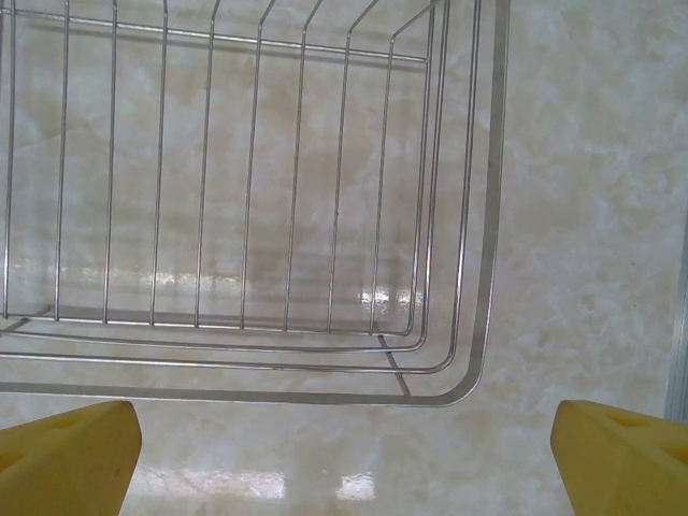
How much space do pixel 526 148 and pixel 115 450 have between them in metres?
0.336

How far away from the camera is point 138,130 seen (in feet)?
0.982

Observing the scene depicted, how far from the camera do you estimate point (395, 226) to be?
322 millimetres

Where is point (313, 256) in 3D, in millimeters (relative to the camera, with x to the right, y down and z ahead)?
(-23, -5, 317)

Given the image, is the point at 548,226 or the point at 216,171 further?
the point at 548,226

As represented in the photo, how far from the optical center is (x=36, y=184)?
0.962 ft

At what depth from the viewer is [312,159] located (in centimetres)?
31.4

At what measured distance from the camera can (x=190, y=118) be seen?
11.92 inches

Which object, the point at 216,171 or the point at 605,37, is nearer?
the point at 216,171

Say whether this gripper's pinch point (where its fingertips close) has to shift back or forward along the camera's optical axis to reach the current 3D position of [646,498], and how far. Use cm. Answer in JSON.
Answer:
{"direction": "back", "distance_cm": 2.6}

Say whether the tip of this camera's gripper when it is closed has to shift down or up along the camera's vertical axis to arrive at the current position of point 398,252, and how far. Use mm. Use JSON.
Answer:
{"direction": "up", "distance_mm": 43}

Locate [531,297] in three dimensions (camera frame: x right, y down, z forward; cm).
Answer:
(15.0, 2.8, 33.7)

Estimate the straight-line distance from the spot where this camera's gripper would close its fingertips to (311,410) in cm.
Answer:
24.1

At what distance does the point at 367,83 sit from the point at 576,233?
8.06 inches

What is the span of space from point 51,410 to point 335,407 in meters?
0.206

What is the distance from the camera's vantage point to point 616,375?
0.348 meters

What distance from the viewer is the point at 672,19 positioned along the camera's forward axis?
1.117 ft

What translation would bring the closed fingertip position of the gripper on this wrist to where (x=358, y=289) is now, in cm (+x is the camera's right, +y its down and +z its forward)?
(1.0, -1.5, 22.8)

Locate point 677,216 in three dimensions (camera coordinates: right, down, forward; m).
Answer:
(0.278, -0.038, 0.348)

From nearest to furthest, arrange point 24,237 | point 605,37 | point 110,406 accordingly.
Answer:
point 110,406 < point 24,237 < point 605,37

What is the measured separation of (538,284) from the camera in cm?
33.7

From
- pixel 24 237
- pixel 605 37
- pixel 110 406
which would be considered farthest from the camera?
pixel 605 37

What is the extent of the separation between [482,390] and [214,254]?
0.764ft

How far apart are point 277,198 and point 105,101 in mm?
138

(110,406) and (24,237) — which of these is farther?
(24,237)

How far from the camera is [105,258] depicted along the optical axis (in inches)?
11.80

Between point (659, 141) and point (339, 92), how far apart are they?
0.872 feet
